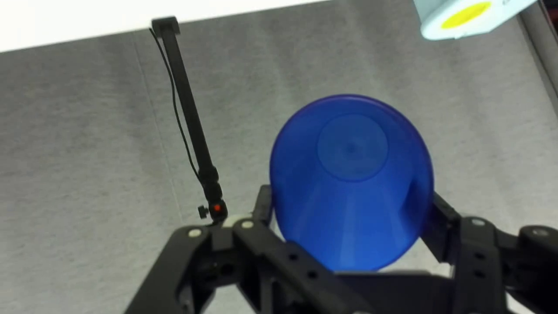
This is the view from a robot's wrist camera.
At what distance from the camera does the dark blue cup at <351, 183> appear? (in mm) 152 millimetres.
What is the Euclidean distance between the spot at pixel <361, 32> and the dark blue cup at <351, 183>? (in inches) 44.2 inches.
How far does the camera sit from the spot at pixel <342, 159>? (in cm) 15.2 centimetres.
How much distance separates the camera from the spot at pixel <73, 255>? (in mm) 859 millimetres.
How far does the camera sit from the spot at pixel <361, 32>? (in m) 1.144 metres.
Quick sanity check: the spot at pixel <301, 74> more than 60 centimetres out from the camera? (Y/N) Y.
